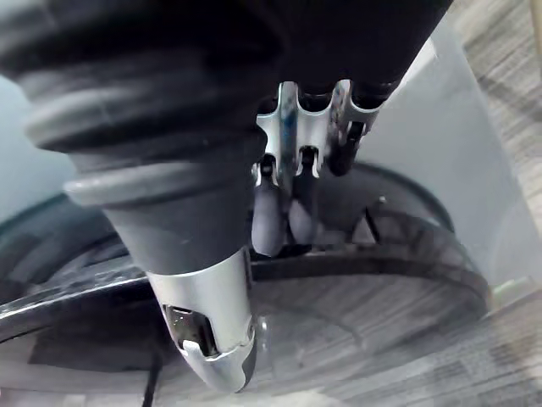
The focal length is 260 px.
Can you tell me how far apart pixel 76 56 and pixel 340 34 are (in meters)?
0.054

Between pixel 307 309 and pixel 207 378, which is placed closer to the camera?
pixel 207 378

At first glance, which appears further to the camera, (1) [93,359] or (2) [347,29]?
(1) [93,359]

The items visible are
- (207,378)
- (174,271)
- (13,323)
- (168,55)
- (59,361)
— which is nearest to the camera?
(168,55)

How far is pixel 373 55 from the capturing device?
6.6cm

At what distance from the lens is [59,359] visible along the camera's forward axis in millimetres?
162

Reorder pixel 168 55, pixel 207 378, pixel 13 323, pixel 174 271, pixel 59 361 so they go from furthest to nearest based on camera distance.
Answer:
pixel 59 361 > pixel 13 323 > pixel 207 378 > pixel 174 271 > pixel 168 55

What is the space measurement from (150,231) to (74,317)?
11.0 centimetres

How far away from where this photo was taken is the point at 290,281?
0.116m

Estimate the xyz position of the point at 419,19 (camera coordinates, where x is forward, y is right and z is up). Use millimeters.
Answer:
(56, 35, 43)

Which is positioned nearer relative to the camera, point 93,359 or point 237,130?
point 237,130

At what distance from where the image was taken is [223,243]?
61 millimetres

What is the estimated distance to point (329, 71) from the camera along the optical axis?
0.227 feet

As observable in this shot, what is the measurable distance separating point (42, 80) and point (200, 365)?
0.077 m

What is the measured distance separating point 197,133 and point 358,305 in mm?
136

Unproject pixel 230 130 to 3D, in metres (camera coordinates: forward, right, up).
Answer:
(0.049, -0.006, 0.016)

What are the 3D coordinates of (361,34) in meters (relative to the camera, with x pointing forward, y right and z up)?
(0.061, 0.023, 0.043)

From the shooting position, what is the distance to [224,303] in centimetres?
6.8

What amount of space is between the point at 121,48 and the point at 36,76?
0.59 inches

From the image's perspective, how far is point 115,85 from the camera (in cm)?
3.9

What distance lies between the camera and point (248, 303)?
0.077m

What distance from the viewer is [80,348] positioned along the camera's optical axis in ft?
0.498

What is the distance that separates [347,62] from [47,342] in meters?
0.197
